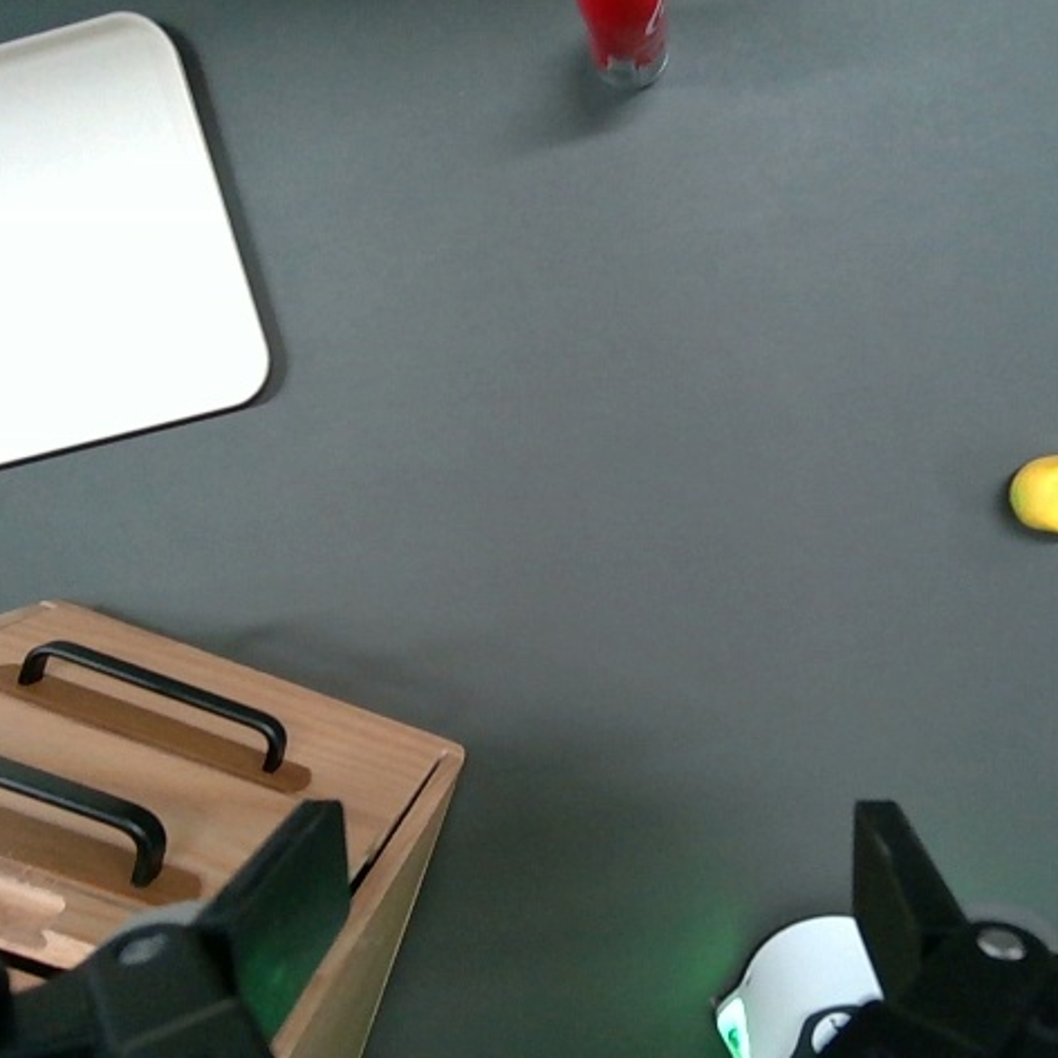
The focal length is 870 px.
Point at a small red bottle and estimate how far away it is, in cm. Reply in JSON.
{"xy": [622, 14], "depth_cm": 47.6}
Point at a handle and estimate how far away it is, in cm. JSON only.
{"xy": [59, 648], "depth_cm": 52.2}
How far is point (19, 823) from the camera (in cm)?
40.3
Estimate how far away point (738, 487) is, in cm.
63.1
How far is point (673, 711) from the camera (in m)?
0.661
